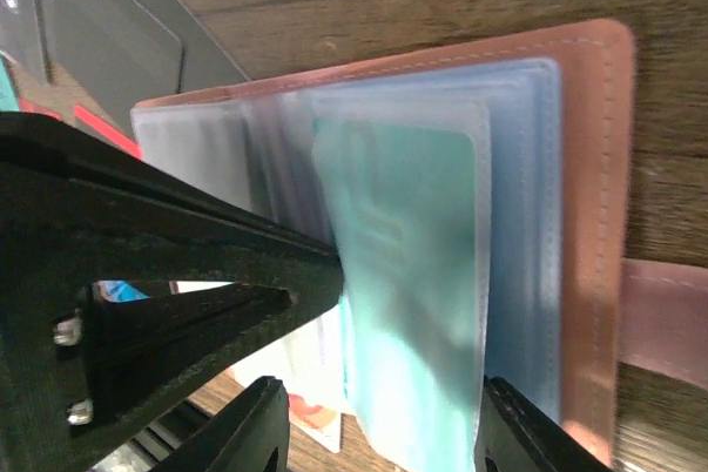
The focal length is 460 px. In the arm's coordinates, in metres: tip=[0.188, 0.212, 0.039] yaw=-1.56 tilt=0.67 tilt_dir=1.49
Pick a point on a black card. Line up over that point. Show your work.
Black card: pixel (119, 51)
Where the gripper would land: (423, 366)
Error right in the image ≈ -0.140 m
Error up in the image ≈ 0.070 m
Image right, in the arm's axes = (cos(yaw), sin(yaw)) = (cos(-1.56), sin(-1.56)) = (0.011, -1.000)
Image up, in the arm's axes = (-sin(yaw), cos(yaw)) = (1.000, 0.011)
Move = error right * image right + error up * image up = -0.140 * (0.011, -1.000) + 0.070 * (1.000, 0.011) = (0.068, 0.141) m
Target = tip + move = (0.188, 0.212) + (0.068, 0.141) = (0.256, 0.353) m
Distance to move = sqrt(0.068^2 + 0.141^2) = 0.157 m
Already lined up (within 0.02 m)? 0.157 >= 0.02, so no
